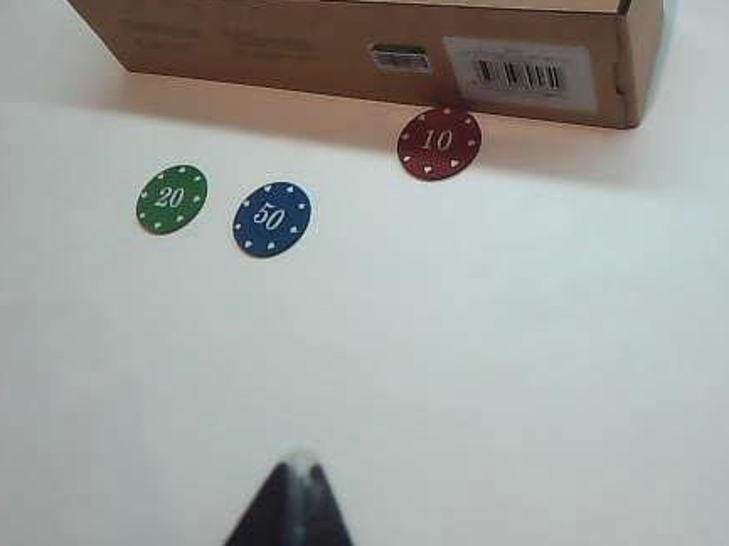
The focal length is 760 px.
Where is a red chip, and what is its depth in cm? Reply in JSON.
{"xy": [440, 137], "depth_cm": 34.7}
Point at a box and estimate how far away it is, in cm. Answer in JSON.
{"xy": [516, 5], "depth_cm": 28.7}
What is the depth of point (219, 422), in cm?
30.8
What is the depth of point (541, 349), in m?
0.281
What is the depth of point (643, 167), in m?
0.308
